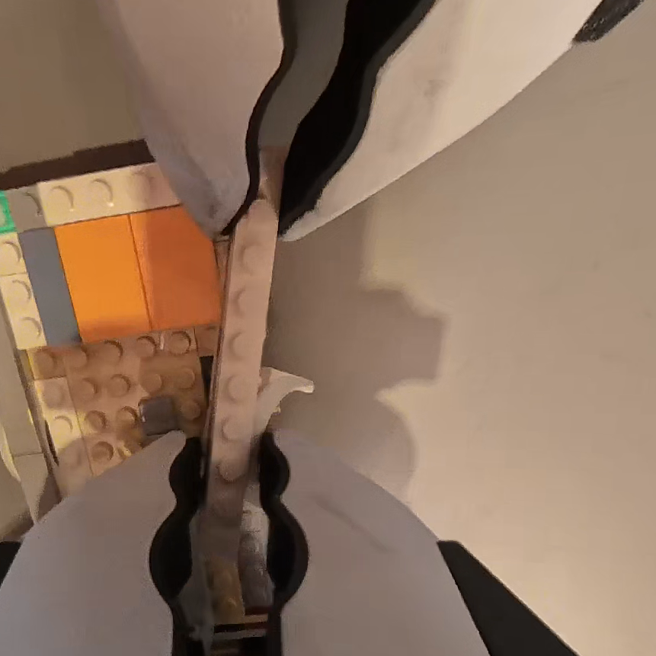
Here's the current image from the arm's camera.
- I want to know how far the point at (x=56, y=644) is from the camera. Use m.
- 0.066m
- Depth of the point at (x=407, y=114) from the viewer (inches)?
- 4.1in
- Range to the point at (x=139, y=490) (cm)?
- 10.0cm
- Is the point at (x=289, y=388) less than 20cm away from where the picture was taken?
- Yes
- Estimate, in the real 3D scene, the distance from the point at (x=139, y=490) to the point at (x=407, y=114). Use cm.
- 7.2cm
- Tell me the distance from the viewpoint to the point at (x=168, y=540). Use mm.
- 90mm
